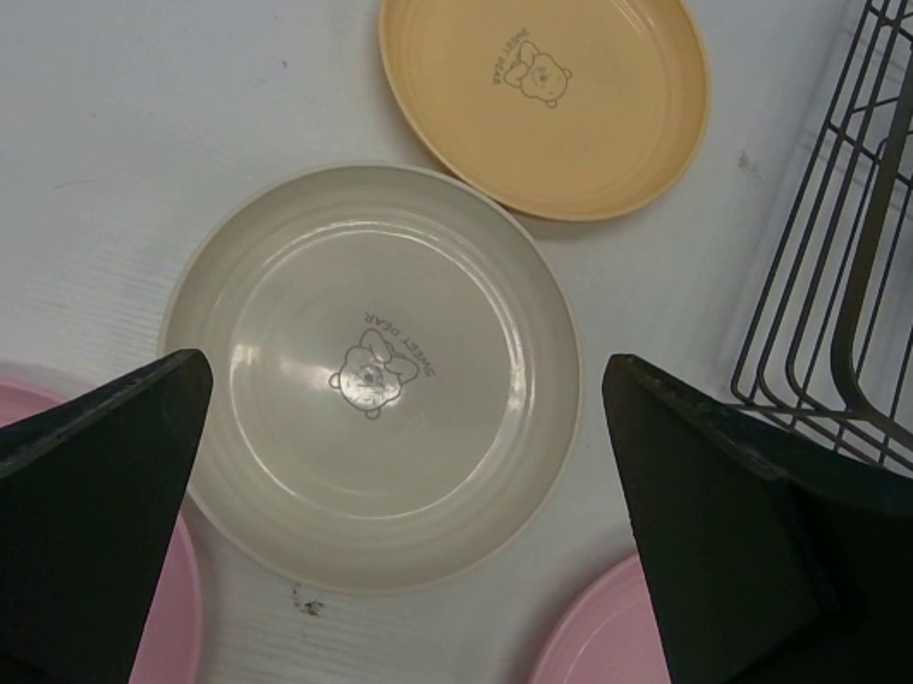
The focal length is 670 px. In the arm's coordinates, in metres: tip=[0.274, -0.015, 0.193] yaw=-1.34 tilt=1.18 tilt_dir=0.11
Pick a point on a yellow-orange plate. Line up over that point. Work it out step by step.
Yellow-orange plate: at (544, 57)
Where the gripper would land: (316, 423)
Error right in the image: about 0.121 m
Error up in the image: about 0.214 m
Image right, in the arm's axes = (cos(yaw), sin(yaw)) = (cos(-1.34), sin(-1.34)) = (0.229, -0.973)
Image up, in the arm's axes = (-sin(yaw), cos(yaw)) = (0.973, 0.229)
Move = error right * image right + error up * image up = 0.121 * (0.229, -0.973) + 0.214 * (0.973, 0.229) = (0.236, -0.069) m
Goal = tip + move = (0.274, -0.015) + (0.236, -0.069) = (0.510, -0.084) m
Distance to move = sqrt(0.236^2 + (-0.069)^2) = 0.246 m
Lined up before the move (within 0.02 m)? 0.246 >= 0.02, so no
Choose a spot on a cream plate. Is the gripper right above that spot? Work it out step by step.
Cream plate: at (370, 372)
Where the gripper would land: (316, 423)
Error right in the image: about 0.024 m
Error up in the image: about 0.024 m
Image right, in the arm's axes = (cos(yaw), sin(yaw)) = (cos(-1.34), sin(-1.34)) = (0.229, -0.973)
Image up, in the arm's axes = (-sin(yaw), cos(yaw)) = (0.973, 0.229)
Move = error right * image right + error up * image up = 0.024 * (0.229, -0.973) + 0.024 * (0.973, 0.229) = (0.029, -0.018) m
Goal = tip + move = (0.274, -0.015) + (0.029, -0.018) = (0.303, -0.033) m
Distance to move = sqrt(0.029^2 + (-0.018)^2) = 0.034 m
Lined up (within 0.02 m)? 0.034 >= 0.02, so no
